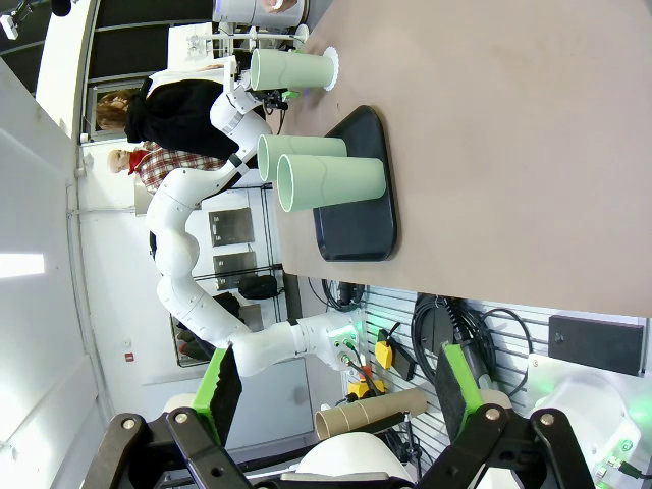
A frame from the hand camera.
| viewer distance to the spot at 333,16 | 0.65 m |
| estimated depth of the spot at 99,275 | 3.78 m |
| the spot at 265,318 depth | 4.61 m |
| depth of the spot at 273,275 | 4.42 m |
| range delta the spot at 269,303 minus the spot at 504,372 | 4.07 m |
| the spot at 339,71 depth value | 0.67 m |
| direct distance the spot at 265,318–the spot at 339,71 | 4.19 m |
| line length the spot at 333,16 to the spot at 504,372 | 0.76 m |
